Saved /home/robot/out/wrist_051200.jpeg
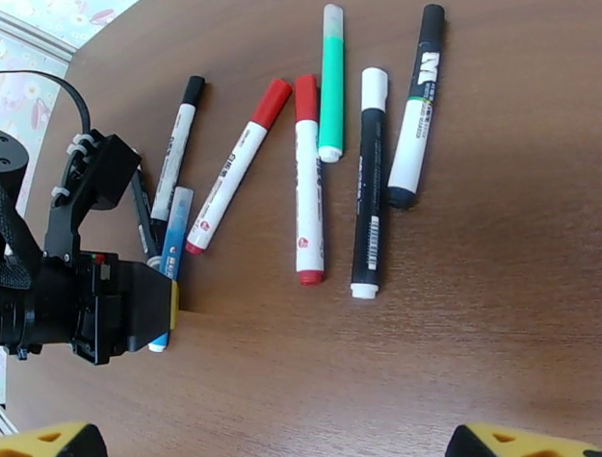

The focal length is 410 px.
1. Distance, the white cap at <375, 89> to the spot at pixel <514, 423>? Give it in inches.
8.2 inches
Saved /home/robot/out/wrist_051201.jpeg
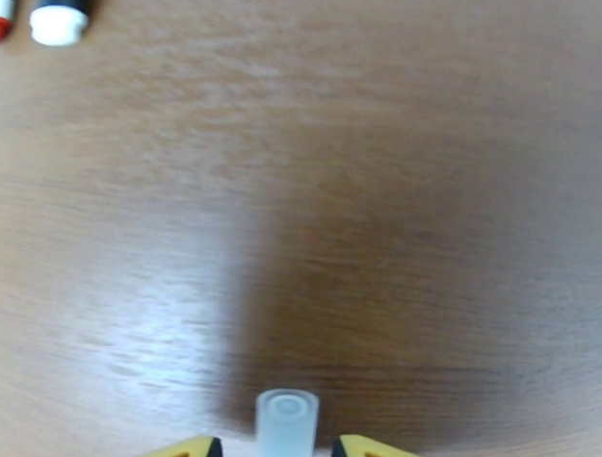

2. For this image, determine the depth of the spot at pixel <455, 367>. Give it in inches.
3.9 inches
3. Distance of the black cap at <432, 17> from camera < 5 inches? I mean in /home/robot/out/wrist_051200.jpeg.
no
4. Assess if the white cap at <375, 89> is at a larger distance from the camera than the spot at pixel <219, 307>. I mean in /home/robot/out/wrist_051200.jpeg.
no
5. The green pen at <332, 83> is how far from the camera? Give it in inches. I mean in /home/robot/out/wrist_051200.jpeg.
10.3 inches
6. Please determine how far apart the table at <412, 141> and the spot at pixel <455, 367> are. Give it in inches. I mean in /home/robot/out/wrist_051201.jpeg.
2.4 inches
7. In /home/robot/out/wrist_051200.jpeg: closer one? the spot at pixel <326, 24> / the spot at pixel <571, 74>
the spot at pixel <571, 74>
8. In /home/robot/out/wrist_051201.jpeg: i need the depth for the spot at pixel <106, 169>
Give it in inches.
3.9 inches
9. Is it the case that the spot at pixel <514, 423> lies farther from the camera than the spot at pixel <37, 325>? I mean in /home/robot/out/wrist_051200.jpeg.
no
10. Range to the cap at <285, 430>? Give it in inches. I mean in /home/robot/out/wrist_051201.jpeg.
4.0 inches
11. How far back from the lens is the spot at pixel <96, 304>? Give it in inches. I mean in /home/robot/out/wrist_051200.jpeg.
8.3 inches
